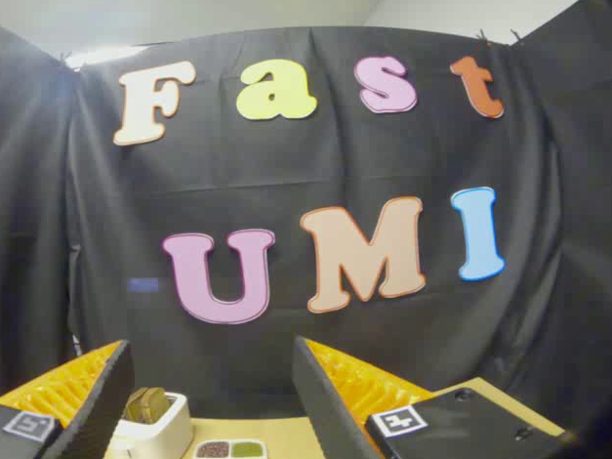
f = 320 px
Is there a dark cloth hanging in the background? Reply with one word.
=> Yes
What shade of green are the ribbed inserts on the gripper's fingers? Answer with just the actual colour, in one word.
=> Yellow
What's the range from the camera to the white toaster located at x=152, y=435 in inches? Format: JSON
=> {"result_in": 15.3}
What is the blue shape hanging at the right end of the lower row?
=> It is a cutout of the capital letter I.
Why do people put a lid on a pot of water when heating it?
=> A lid keeps the heat in, so the water boils sooner.
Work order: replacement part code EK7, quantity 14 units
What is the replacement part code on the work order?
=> The part code is EK7.
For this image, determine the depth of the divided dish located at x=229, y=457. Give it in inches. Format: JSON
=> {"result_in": 19.4}
